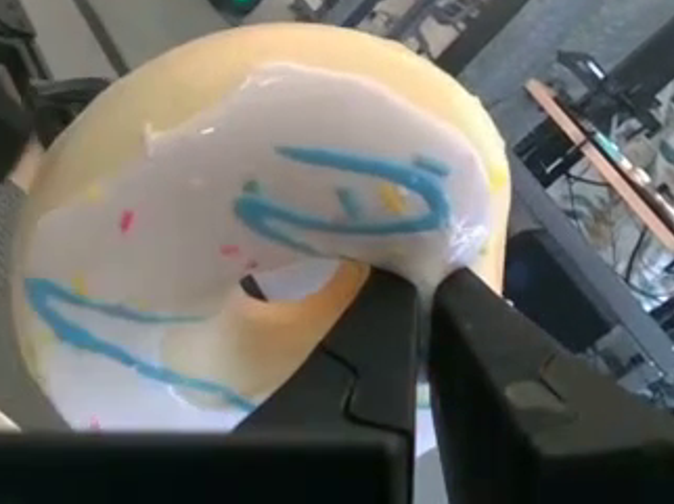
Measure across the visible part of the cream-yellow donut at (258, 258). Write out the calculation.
Actual size ≈ 8.0 cm
Opposite edges: (17, 333), (476, 98)
Size in pixels = sqrt((476 - 17)^2 + (333 - 98)^2) = 516 px
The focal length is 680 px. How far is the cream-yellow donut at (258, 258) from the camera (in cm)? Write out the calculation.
Distance from the camera = focal length * actual size / size in pixels = 680 * 8.0 / 516 = 10.5 cm
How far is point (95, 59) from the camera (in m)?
2.357
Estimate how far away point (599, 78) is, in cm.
361.5
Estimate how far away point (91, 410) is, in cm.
11.1
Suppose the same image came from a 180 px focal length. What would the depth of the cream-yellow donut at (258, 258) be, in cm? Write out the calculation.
Distance from the camera = focal length * actual size / size in pixels = 180 * 8.0 / 516 = 2.8 cm
